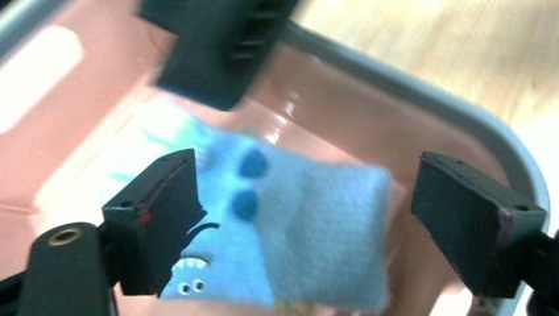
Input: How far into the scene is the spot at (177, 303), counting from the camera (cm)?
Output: 17.5
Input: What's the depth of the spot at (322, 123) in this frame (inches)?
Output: 7.5
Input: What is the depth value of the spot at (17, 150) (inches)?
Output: 7.6
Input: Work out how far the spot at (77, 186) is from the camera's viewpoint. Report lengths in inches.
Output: 8.5
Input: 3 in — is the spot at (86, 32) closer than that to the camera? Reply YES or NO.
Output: NO
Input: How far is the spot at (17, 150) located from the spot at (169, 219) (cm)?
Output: 18.9
